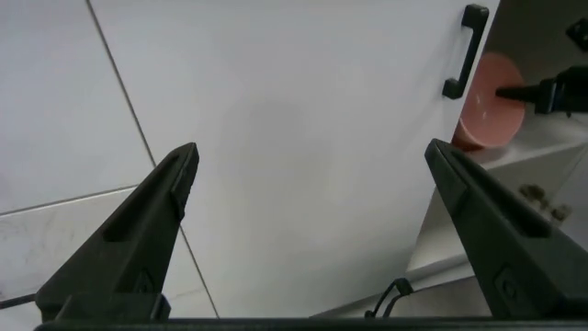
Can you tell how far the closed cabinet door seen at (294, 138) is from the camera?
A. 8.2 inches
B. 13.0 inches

B.

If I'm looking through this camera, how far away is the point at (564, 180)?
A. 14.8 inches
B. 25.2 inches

B.

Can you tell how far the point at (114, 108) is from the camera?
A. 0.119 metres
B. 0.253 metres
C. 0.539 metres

B.

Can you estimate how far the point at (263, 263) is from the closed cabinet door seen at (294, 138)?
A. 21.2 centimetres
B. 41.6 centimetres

A.

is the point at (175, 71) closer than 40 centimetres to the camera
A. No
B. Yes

B.

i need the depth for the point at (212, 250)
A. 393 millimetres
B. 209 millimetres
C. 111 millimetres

A.

